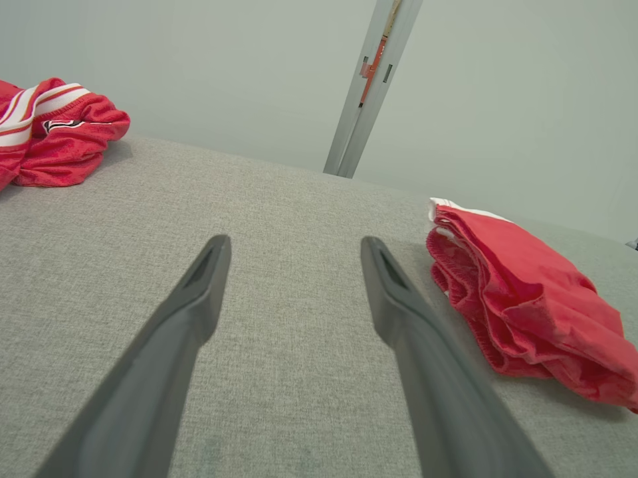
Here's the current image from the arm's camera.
Q: Give me the range from the camera to pixel <226, 156>. Report lengths in cm.
A: It's about 42.5 cm away.
Q: Tell me if pixel <288, 24> is farther away than pixel <461, 143>. Yes or no?
A: No.
Q: Of pixel <103, 89> and pixel <371, 368>, which has the smaller depth?
A: Pixel <371, 368> is closest.
Q: Okay, pixel <50, 245> versus pixel <95, 30>: which one's closer to the camera?
A: I'd say pixel <50, 245>.
Q: Measure the straight-line distance from pixel <288, 24> to pixel <50, 245>. Report lengths in cm.
A: My estimate is 56.6 cm.
Q: In the actual world, pixel <95, 30> is how far from pixel <103, 89>? Report lengths in cm.
A: I'd say 10.6 cm.
